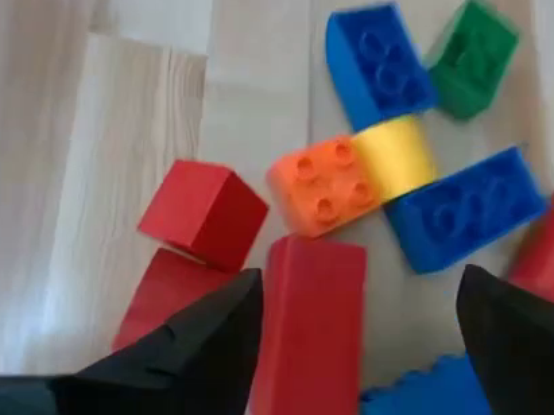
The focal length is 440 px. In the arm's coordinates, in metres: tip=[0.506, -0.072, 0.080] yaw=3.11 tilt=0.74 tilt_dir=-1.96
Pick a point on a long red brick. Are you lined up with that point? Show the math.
Long red brick: pixel (308, 330)
Spot straight below the gripper: (318, 307)
Error right in the picture ≈ -0.003 m
Error up in the picture ≈ -0.007 m
Picture right, in the arm's axes = (cos(yaw), sin(yaw)) = (cos(3.11), sin(3.11)) = (-1.000, 0.032)
Picture up, in the arm's axes = (-sin(yaw), cos(yaw)) = (-0.032, -1.000)
Move = error right × picture right + error up × picture up = -0.003 × (-1.000, 0.032) + (-0.007) × (-0.032, -1.000) = (0.003, 0.007) m
Target = tip + move = (0.506, -0.072) + (0.003, 0.007) = (0.509, -0.065) m
Distance to move = √(0.003² + 0.007²) = 0.008 m
Lined up (within 0.02 m)? 0.008 < 0.02, so yes
